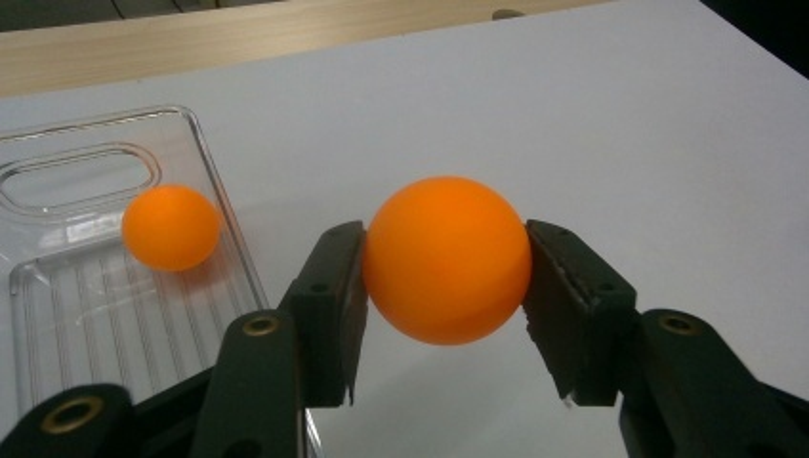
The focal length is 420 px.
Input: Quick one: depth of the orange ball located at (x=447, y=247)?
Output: Around 7.3 cm.
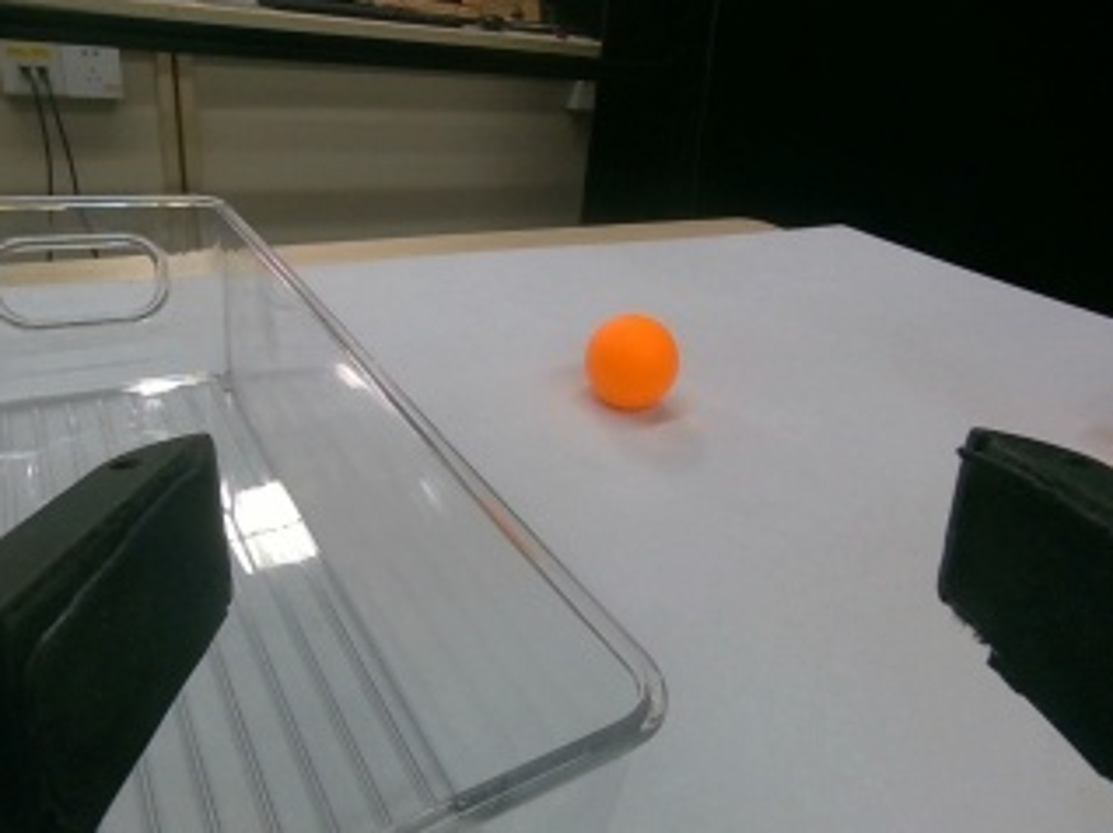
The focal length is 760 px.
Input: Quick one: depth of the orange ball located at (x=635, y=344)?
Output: Around 31.4 cm.
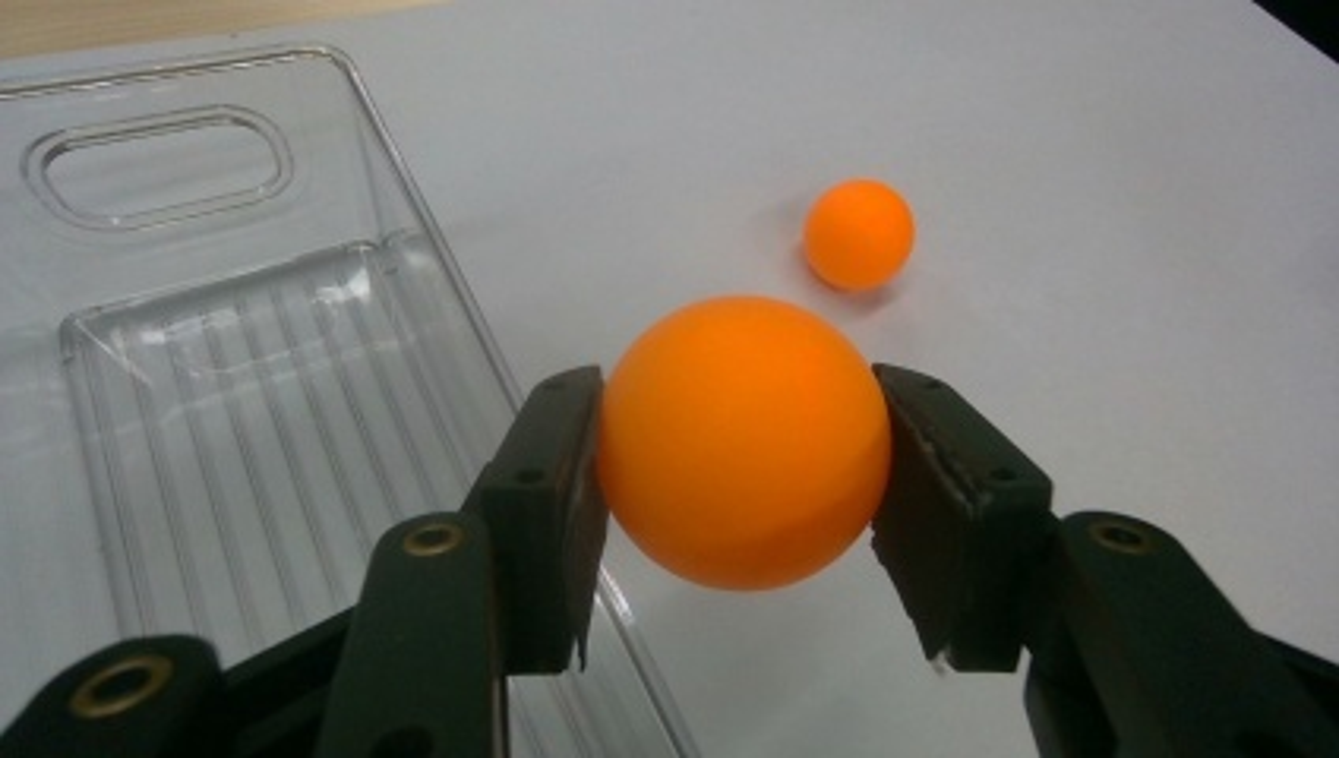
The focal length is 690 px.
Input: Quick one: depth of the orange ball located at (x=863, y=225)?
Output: Around 23.9 cm.
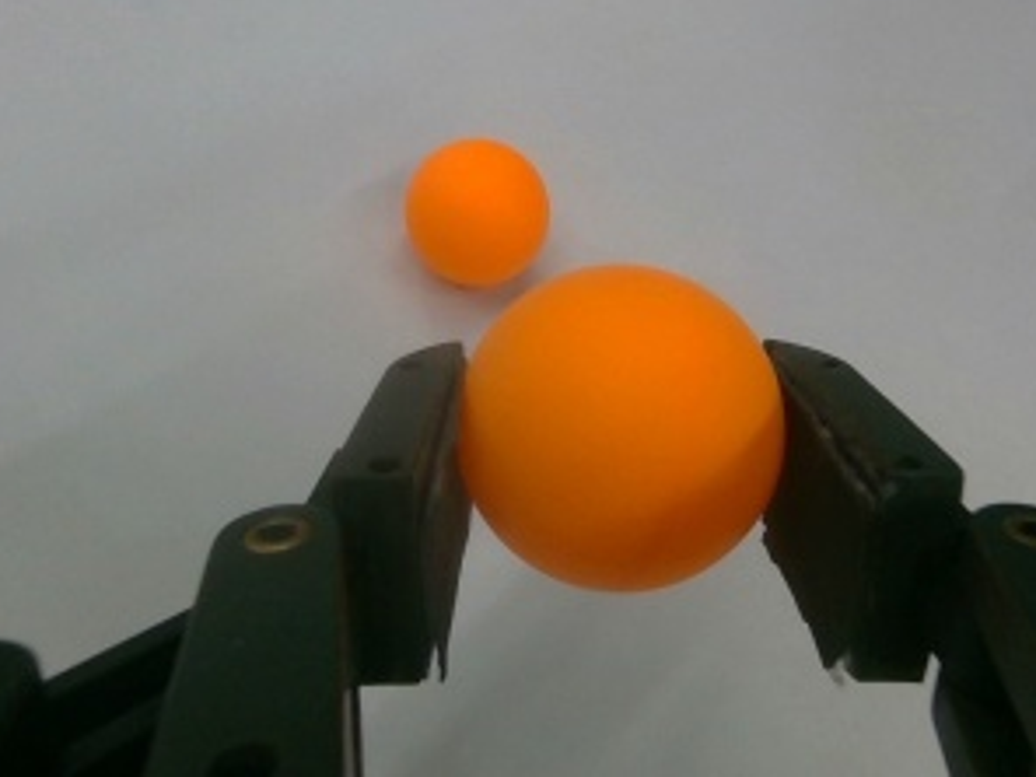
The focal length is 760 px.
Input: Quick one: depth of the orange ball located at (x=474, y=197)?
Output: Around 19.6 cm.
